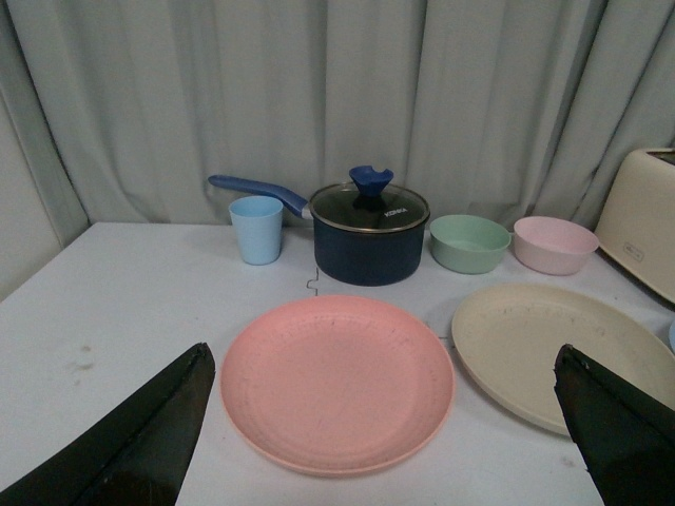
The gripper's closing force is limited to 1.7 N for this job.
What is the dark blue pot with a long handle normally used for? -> Cooking food on a stove
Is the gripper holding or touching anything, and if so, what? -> No, it isn't holding anything
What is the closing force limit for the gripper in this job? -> 1.7 N
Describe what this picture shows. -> A white tabletop in front of a grey curtain holds assorted kitchen items, including plates, bowls, a cup, a lidded pot and a cream-colored appliance, with two dark gripper fingers in the foreground.
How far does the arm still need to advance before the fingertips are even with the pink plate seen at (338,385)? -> 22.7 centimeters
